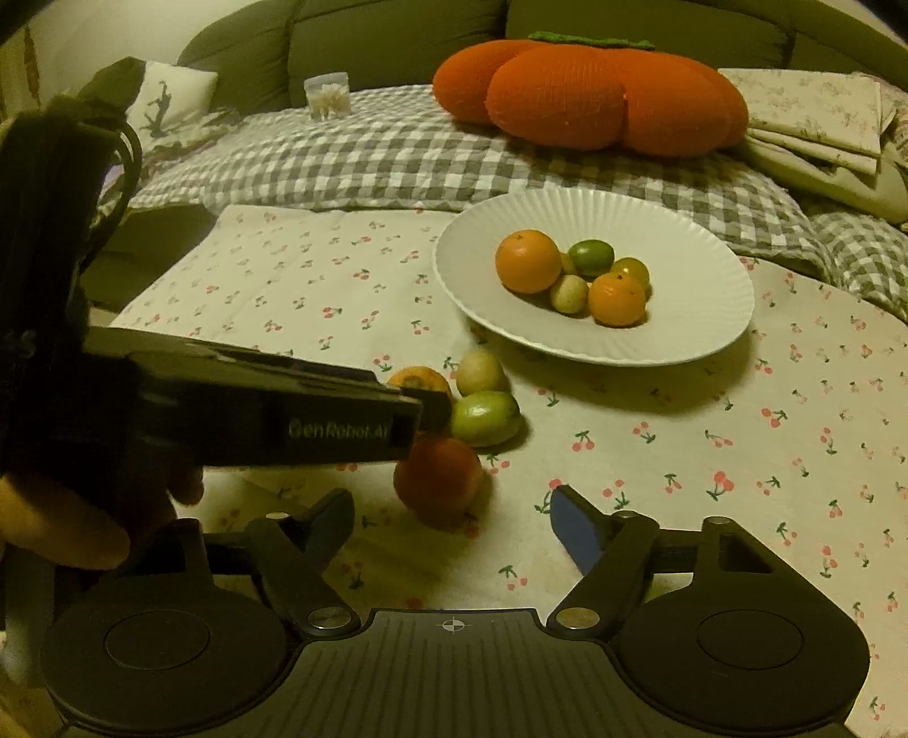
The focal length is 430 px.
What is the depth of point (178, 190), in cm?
49.4
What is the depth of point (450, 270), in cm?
24.6
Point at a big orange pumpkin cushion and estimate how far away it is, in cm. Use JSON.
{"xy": [595, 93], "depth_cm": 27.4}
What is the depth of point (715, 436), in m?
0.191
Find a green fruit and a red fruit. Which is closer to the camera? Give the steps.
Green fruit: at (485, 419), depth ≈ 19.3 cm
Red fruit: at (438, 482), depth ≈ 16.6 cm
Comparison: 16.6 < 19.3
Answer: red fruit
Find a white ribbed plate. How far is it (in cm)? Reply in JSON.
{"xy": [698, 318], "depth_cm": 22.0}
